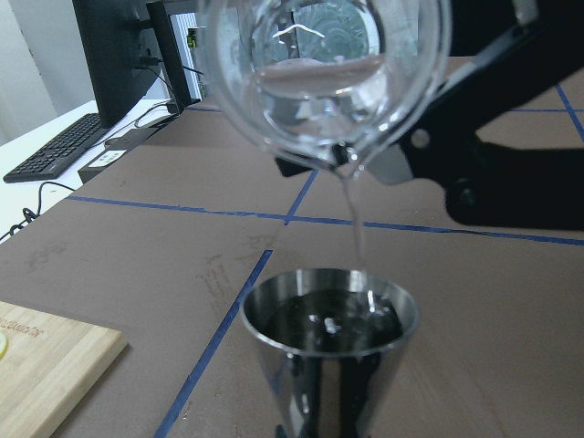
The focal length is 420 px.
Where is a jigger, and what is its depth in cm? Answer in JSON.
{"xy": [329, 387], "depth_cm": 9.9}
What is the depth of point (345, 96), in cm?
15.6
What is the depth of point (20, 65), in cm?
201.9
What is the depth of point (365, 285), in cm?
13.4
